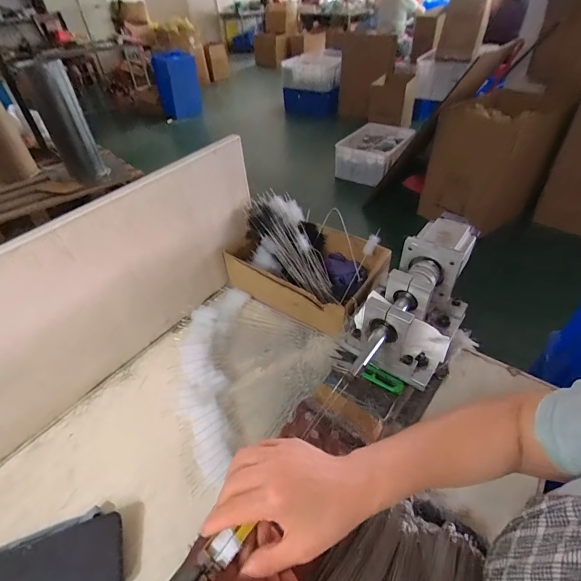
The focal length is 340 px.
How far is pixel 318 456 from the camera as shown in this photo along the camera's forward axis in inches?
12.16

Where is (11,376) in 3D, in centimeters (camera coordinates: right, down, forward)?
(-38.1, 11.8, 46.9)

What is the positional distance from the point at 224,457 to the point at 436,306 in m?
0.393

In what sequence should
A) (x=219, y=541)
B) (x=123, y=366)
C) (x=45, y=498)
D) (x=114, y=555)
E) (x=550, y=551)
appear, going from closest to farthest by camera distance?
(x=550, y=551) → (x=219, y=541) → (x=114, y=555) → (x=45, y=498) → (x=123, y=366)

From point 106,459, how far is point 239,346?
25.4 centimetres

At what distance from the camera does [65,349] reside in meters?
0.518

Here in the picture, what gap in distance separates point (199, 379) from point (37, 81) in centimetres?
257.0

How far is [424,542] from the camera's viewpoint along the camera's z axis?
1.247 feet

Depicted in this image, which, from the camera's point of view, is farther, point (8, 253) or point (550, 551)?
point (8, 253)

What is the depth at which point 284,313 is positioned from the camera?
2.206ft

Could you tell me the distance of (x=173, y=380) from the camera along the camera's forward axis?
52.9cm

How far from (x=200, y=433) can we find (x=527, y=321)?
1.906m

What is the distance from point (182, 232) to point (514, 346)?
190.9 cm

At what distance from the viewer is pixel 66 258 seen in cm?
46.9

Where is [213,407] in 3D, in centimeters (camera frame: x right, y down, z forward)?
(-11.6, 17.6, 52.0)

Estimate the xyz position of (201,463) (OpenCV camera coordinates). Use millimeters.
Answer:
(-118, 228, 453)

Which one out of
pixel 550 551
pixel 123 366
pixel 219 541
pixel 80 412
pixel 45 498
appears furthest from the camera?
pixel 123 366

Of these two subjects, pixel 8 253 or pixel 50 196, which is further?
pixel 50 196

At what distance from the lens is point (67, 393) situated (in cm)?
54.2

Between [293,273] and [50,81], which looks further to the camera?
[50,81]

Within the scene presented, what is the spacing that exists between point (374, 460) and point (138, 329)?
0.469 m

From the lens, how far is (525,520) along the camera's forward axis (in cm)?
27.4

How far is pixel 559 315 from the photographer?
177.3 cm
